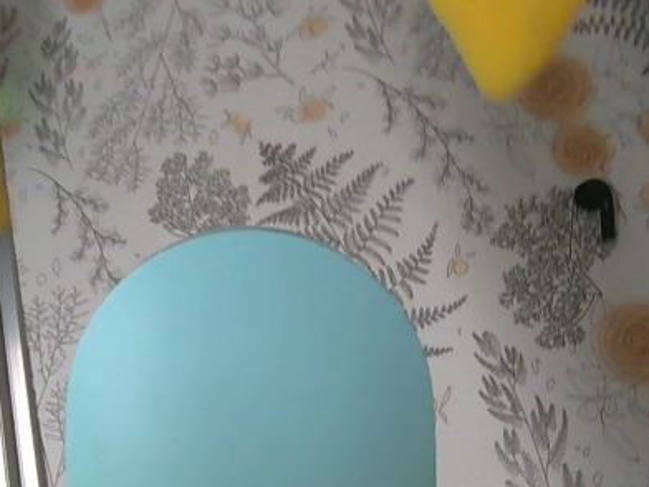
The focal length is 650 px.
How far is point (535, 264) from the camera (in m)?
0.33
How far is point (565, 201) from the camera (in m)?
0.33
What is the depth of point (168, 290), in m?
0.07
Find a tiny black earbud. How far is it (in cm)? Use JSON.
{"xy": [593, 194], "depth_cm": 32.3}
